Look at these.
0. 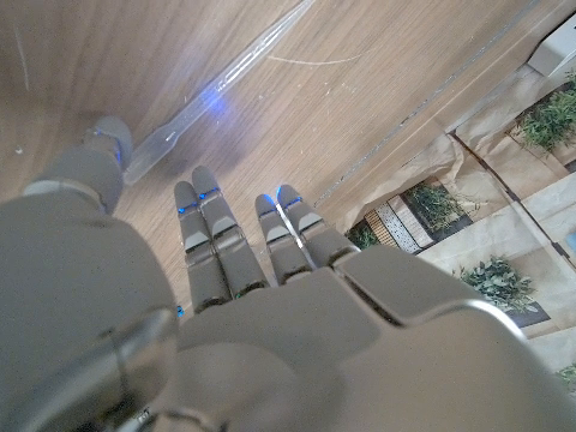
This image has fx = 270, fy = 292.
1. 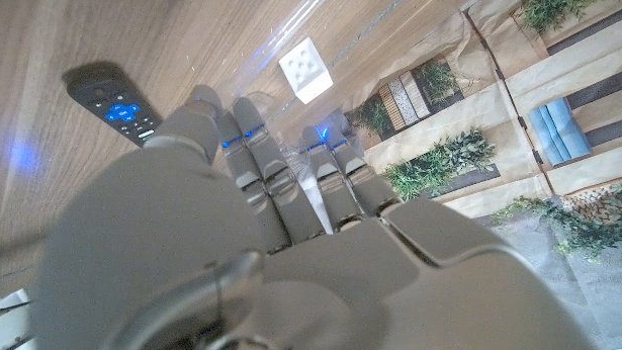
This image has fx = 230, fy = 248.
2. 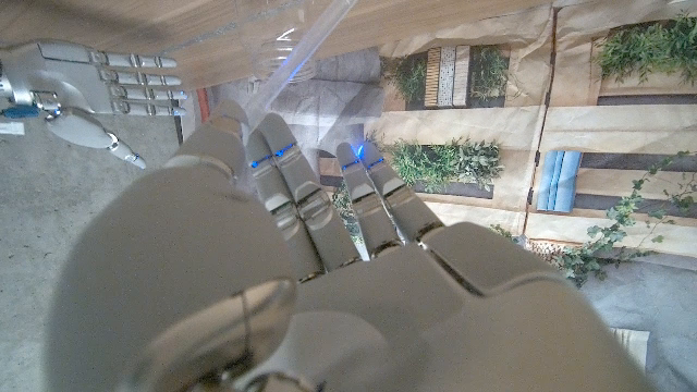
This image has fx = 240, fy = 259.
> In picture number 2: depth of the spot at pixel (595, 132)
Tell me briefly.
47.6 cm from the camera.
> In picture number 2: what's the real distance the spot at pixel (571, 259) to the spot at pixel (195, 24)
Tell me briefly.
Around 86.5 cm.
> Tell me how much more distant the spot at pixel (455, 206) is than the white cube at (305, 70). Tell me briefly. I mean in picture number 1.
Roughly 27.5 cm.
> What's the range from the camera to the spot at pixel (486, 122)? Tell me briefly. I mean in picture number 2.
I'd say 54.2 cm.
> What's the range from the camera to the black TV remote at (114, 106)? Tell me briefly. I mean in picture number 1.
Close to 20.6 cm.
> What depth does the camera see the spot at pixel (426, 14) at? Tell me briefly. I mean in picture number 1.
It's 46.3 cm away.
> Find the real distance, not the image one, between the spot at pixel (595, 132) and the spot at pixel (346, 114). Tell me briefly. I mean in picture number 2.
roughly 53.2 cm
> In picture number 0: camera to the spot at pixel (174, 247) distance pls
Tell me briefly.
The depth is 27.0 cm.
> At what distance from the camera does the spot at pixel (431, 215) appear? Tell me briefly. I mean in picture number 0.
That's 62.9 cm.
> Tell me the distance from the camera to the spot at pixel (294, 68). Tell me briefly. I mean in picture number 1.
Roughly 31.7 cm from the viewpoint.
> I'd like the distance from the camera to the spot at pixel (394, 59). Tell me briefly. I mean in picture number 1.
Around 59.3 cm.
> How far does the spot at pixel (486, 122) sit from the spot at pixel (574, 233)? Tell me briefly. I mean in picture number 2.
The distance is about 28.5 cm.
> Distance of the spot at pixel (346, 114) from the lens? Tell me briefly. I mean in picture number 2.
Depth: 68.1 cm.
